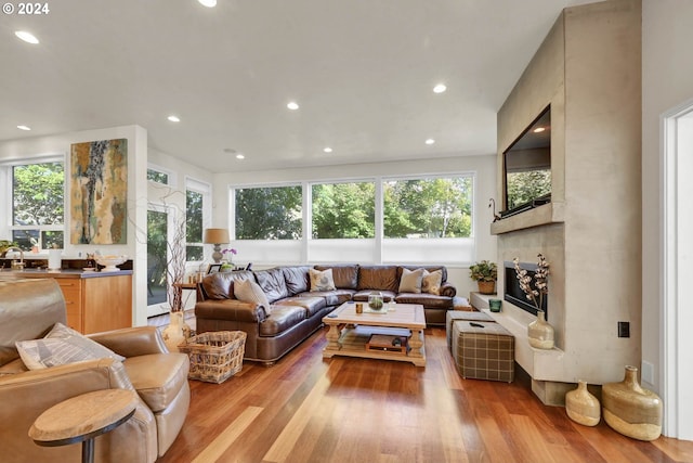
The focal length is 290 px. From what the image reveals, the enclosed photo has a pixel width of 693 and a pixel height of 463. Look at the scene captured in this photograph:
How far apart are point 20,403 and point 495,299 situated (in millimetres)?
3737

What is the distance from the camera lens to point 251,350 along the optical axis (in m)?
2.88

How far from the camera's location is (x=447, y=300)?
14.0ft

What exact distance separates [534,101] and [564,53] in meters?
0.49

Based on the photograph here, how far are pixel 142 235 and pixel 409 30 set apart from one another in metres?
4.09

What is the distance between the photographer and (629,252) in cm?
198

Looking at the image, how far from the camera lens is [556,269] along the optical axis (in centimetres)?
216

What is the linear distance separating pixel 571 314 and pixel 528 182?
4.05 ft

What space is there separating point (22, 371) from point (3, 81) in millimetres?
3112

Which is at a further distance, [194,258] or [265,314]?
[194,258]

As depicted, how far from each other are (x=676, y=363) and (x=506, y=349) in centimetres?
100

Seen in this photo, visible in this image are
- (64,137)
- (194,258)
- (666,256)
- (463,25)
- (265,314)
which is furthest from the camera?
(194,258)

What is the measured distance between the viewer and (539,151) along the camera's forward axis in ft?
8.13

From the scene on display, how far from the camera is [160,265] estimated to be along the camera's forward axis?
5008mm

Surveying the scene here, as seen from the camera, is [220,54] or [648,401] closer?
[648,401]

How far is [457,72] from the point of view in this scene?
2.70 meters

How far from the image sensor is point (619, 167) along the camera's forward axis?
78.4 inches

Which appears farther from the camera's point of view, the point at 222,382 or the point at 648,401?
the point at 222,382

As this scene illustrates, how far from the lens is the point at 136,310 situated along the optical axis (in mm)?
3861

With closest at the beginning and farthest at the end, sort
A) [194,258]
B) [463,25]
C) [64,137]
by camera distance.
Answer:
1. [463,25]
2. [64,137]
3. [194,258]

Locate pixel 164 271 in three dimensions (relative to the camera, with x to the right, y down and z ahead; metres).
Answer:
(-3.22, 0.71, 5.08)

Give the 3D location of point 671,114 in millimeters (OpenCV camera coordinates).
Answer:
(1943, -698, 1720)

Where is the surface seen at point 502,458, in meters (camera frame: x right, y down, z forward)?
(0.86, 1.25, 1.59)
